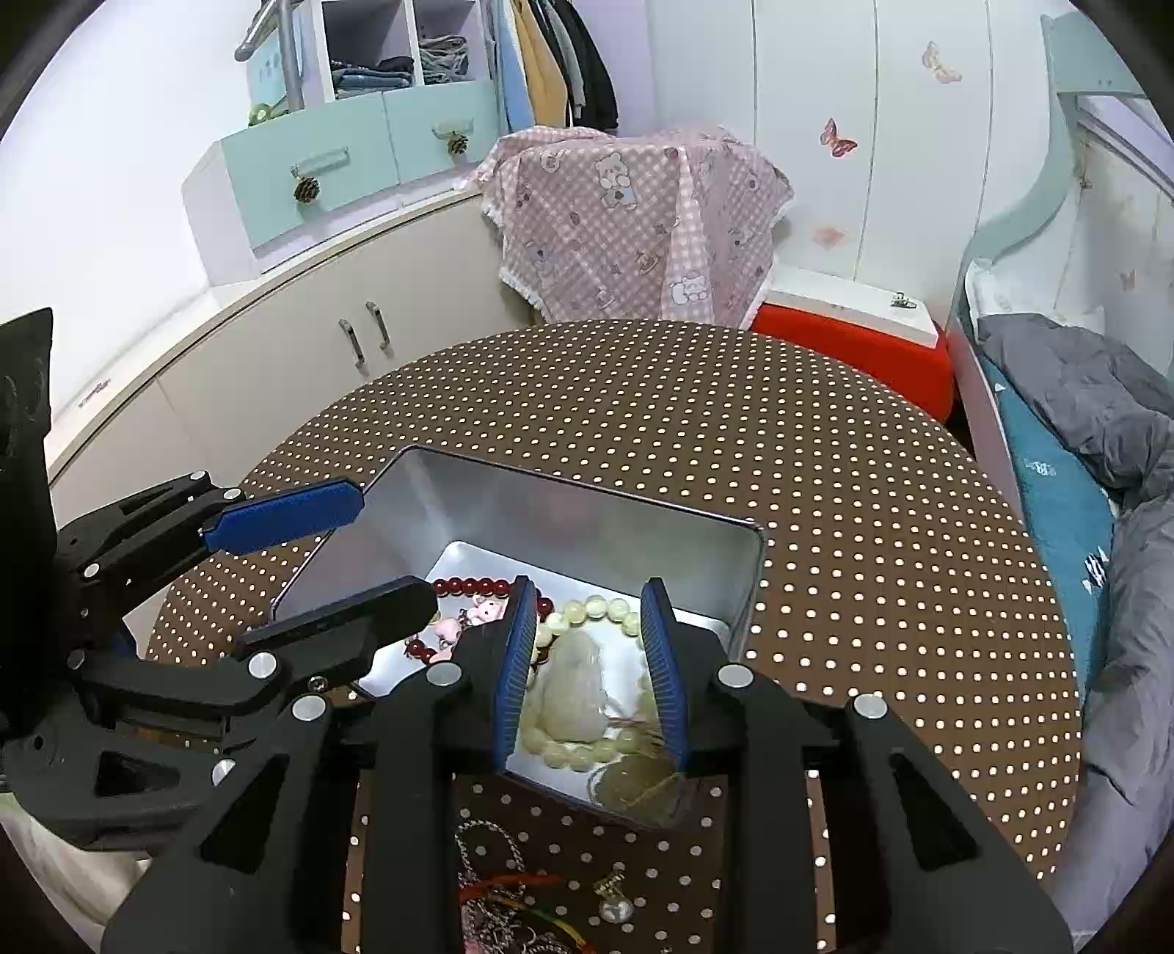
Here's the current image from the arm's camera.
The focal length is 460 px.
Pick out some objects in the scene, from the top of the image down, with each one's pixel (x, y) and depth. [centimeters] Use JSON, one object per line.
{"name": "pink patterned cloth", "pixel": [675, 225], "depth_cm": 77.0}
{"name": "white cabinet", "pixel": [402, 295], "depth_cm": 79.7}
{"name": "red box", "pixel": [922, 375], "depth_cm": 101.1}
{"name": "red bead bracelet", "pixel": [486, 586], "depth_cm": 19.5}

